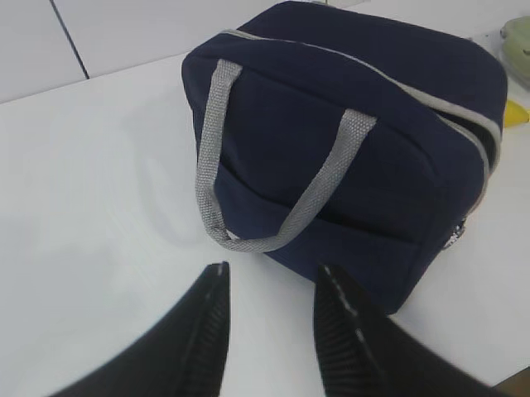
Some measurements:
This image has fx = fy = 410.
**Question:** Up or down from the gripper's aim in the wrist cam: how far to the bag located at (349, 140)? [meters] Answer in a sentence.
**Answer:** Viewed through the wrist-mounted camera, the bag located at (349, 140) is displaced vertically from the gripper's boresight by 0.020m up.

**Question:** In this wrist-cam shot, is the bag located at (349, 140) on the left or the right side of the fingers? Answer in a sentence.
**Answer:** Compared with the jaws, the bag located at (349, 140) is off to the right.

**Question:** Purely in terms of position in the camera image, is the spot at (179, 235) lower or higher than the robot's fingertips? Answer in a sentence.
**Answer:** The spot at (179, 235) is higher in the camera image.

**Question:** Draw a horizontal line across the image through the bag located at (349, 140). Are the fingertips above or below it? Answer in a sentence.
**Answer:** In the image, the fingertips are below the bag located at (349, 140).

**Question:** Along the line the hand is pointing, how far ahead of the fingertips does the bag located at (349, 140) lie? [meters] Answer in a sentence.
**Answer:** Only counting the approach direction, the bag located at (349, 140) is forward of the fingertip plane by 0.115m.

